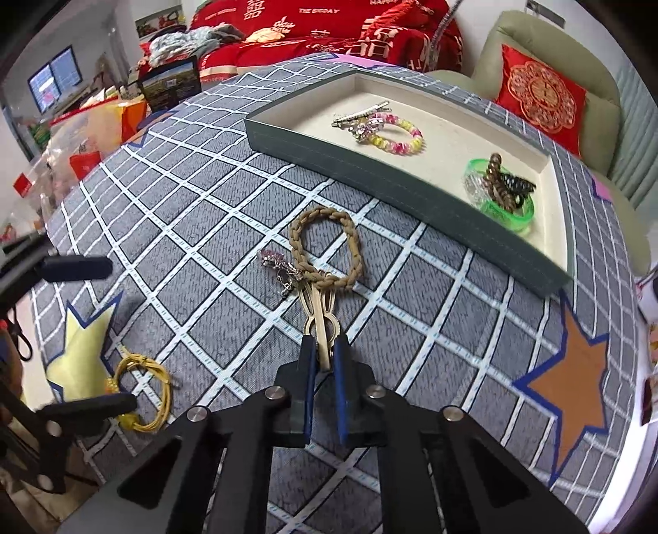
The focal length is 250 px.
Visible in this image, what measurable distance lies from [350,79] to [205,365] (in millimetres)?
368

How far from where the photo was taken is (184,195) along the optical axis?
18.8 cm

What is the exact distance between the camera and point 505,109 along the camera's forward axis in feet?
1.045

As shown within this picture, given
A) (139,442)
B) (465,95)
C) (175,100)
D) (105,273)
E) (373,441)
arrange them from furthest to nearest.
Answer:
(175,100) > (465,95) > (105,273) > (139,442) > (373,441)

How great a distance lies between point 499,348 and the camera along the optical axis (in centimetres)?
12.3

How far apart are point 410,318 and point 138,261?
0.196 m

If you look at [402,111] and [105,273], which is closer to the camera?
[105,273]

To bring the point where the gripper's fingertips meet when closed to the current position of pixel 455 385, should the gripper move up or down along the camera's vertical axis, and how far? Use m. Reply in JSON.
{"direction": "down", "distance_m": 0.021}

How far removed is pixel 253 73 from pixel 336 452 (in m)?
0.536

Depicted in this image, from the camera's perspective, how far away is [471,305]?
138mm

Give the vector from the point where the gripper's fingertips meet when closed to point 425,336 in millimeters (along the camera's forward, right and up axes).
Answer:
(1, 57, 5)

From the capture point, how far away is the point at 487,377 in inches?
4.57

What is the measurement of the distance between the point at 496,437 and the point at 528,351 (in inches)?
2.39

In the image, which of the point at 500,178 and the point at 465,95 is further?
the point at 465,95

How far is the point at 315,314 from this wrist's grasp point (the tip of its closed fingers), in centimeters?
2.0

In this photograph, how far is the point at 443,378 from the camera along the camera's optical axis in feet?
0.390

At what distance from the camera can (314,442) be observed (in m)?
0.106

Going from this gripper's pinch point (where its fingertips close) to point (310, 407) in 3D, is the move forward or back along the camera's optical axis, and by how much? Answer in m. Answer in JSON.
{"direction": "back", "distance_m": 0.052}

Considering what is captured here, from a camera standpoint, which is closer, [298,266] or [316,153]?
[298,266]

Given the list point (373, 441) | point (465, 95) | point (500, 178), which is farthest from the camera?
point (465, 95)

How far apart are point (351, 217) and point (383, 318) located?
0.071 metres

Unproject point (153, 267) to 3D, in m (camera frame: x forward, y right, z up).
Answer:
(0.155, -0.123, 0.010)

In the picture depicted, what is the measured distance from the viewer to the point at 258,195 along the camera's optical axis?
0.183 meters

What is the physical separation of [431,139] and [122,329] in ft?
1.065

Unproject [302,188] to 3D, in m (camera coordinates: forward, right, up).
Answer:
(0.182, -0.015, 0.069)

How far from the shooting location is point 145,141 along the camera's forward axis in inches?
9.94

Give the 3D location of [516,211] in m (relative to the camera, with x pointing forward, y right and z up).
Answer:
(0.171, 0.174, 0.062)
